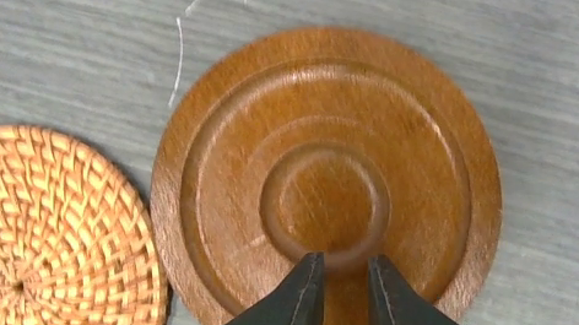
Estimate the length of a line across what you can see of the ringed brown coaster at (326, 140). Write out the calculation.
Real size ≈ 10.9 cm
Opposite edges: (164, 133), (492, 258)
Size in pixels = sqrt((492 - 164)^2 + (258 - 133)^2) = 351 px
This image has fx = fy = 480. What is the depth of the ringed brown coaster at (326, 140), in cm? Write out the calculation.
Depth = focal length * real size / size in pixels = 480 * 10.9 / 351 = 14.9 cm
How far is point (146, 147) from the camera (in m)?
0.16
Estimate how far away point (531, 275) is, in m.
0.16
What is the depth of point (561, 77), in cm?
15.1
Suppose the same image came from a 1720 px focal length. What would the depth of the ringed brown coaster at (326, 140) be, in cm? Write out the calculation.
Depth = focal length * real size / size in pixels = 1720 * 10.9 / 351 = 53.4 cm
